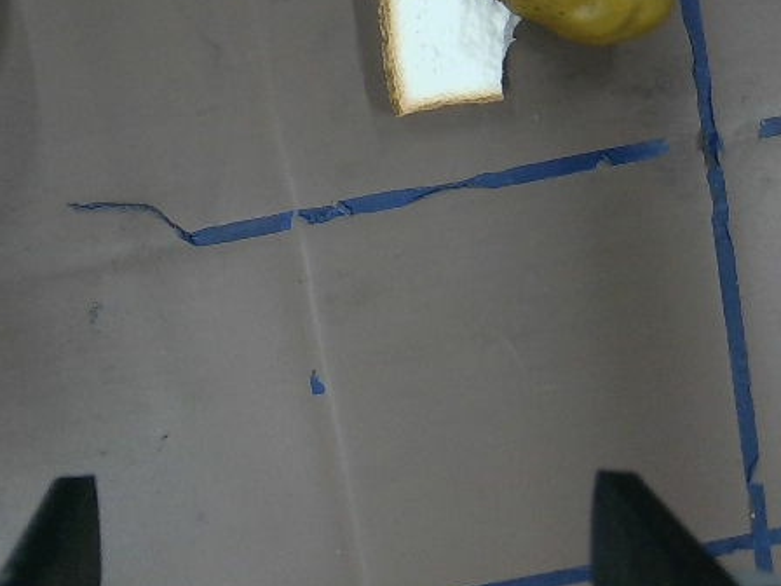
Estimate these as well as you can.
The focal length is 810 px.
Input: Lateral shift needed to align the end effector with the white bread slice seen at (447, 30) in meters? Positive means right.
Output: +0.074
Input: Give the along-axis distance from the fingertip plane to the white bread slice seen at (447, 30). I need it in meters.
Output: 0.282
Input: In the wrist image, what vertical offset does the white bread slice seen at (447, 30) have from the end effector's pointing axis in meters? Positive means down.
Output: -0.117
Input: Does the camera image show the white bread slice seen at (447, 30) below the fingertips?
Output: no
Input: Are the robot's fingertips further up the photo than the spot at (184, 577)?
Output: yes
